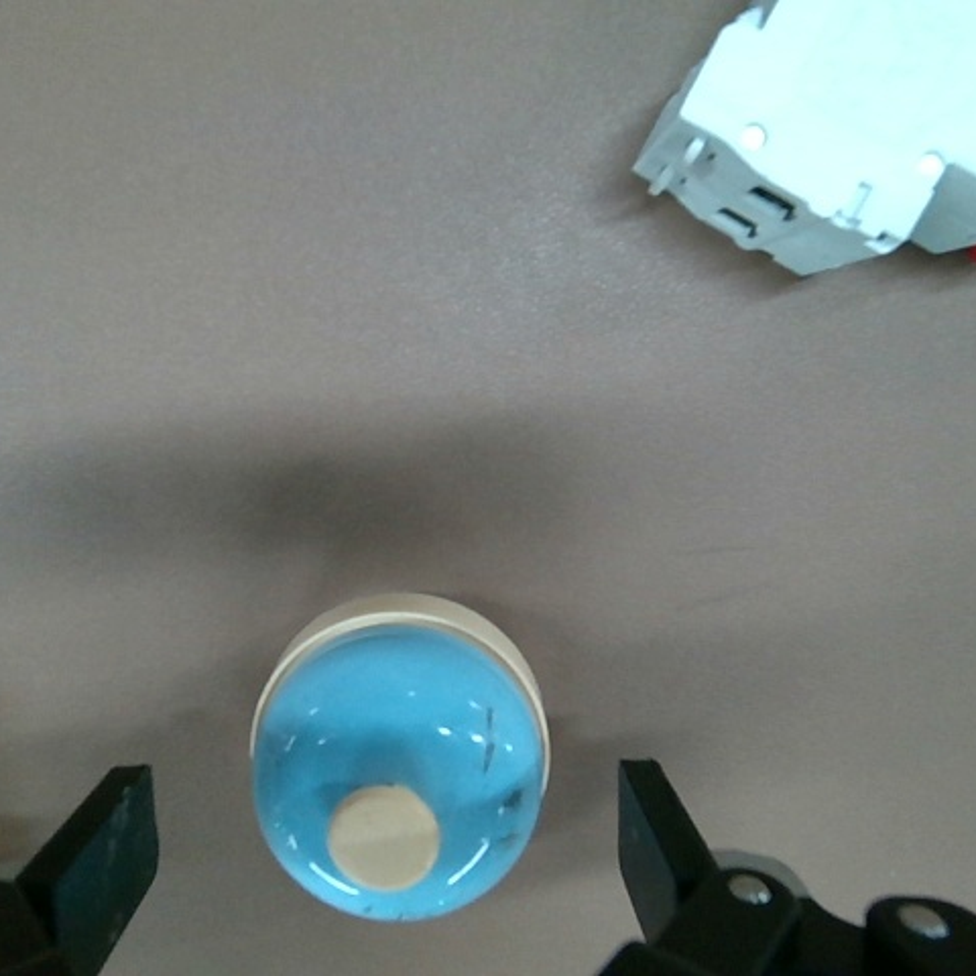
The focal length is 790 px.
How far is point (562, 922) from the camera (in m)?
0.182
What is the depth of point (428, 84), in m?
0.155
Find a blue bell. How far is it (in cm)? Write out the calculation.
Position in the image: (403, 757)
Edges: (400, 592), (400, 920)
Size in pixels = 920 - 592 = 328 px
Physical size ≈ 6.3 cm
Distance from the camera = focal length × physical size / size in pixels = 790 × 6.3 / 328 = 15.2 cm
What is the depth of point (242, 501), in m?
0.169
